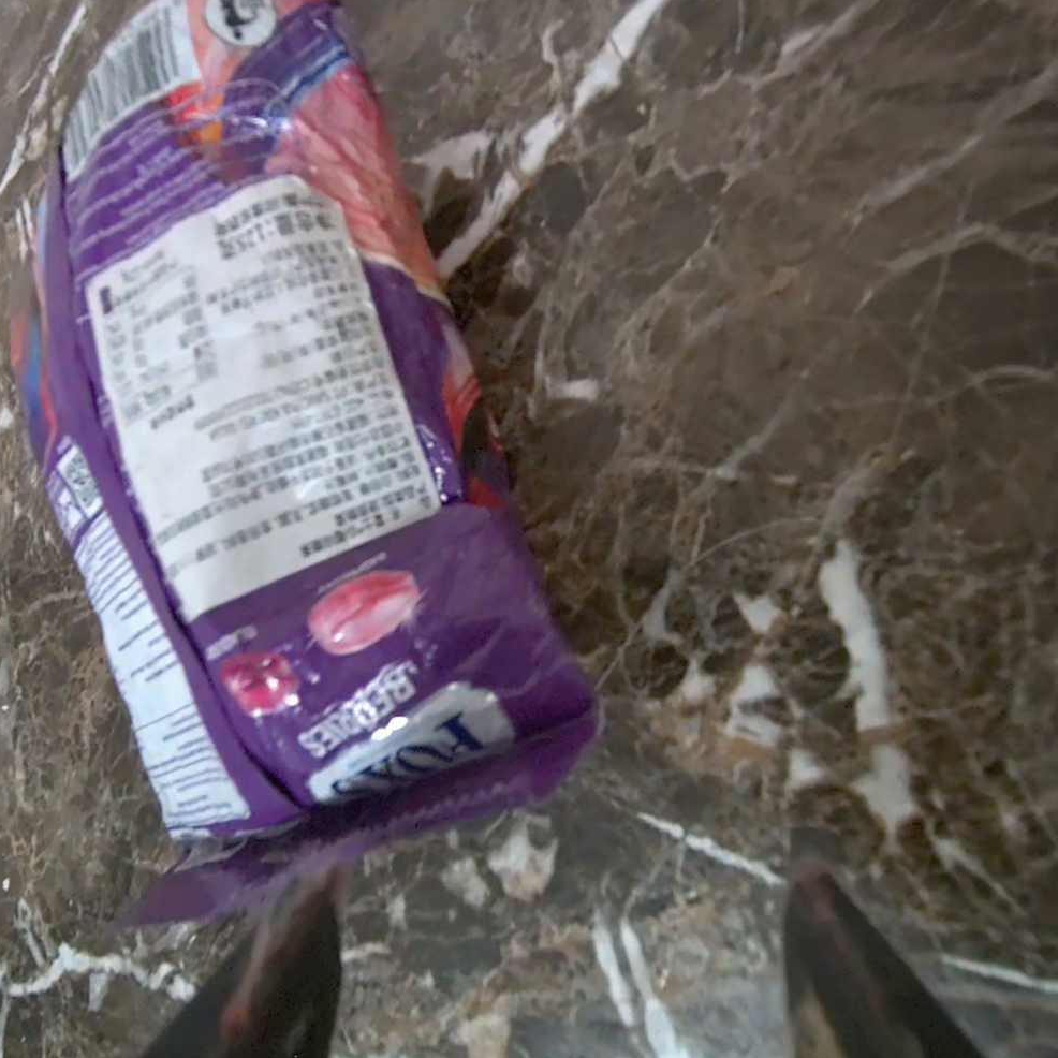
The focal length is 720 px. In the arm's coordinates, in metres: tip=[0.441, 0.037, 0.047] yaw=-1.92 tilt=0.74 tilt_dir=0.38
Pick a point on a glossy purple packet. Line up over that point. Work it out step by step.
Glossy purple packet: at (349, 675)
Going straight down, the gripper lands at: (653, 824)
Gap right in the image ~ -0.036 m
Gap up in the image ~ 0.026 m
Image right, in the arm's axes = (cos(yaw), sin(yaw)) = (cos(-1.92), sin(-1.92)) = (-0.342, -0.940)
Image up, in the arm's axes = (-sin(yaw), cos(yaw)) = (0.940, -0.342)
Move = gap right * image right + gap up * image up = -0.036 * (-0.342, -0.940) + 0.026 * (0.940, -0.342) = (0.037, 0.025) m
Target = tip + move = (0.441, 0.037) + (0.037, 0.025) = (0.478, 0.062) m
Distance to move = sqrt(0.037**2 + 0.025**2) = 0.045 m
Lined up already (within 0.02 m)? 0.045 >= 0.02, so no
